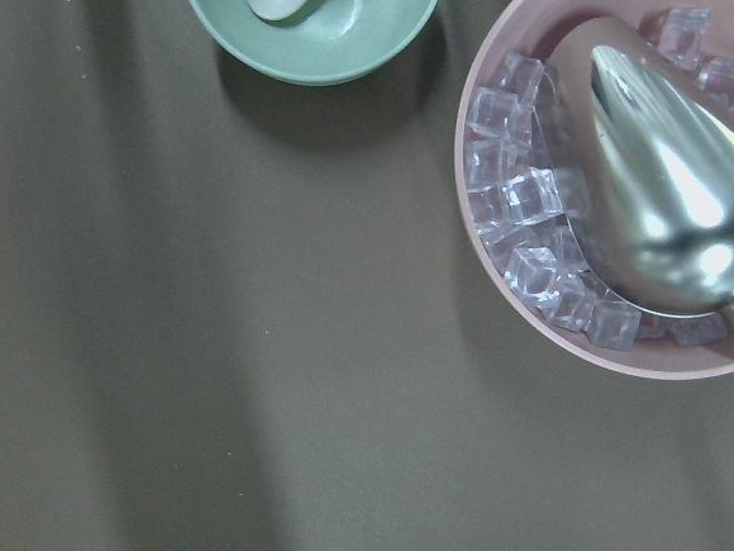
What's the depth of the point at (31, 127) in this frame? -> Roughly 0.339 m.
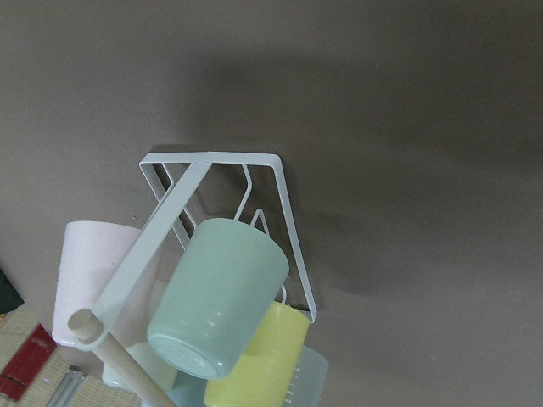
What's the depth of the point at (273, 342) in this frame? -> Roughly 0.296 m.
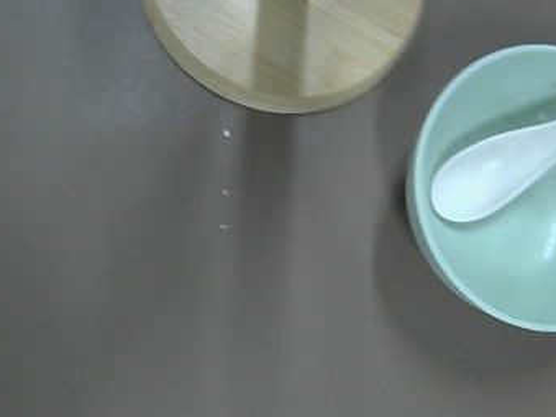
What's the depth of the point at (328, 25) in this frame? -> Roughly 0.392 m.
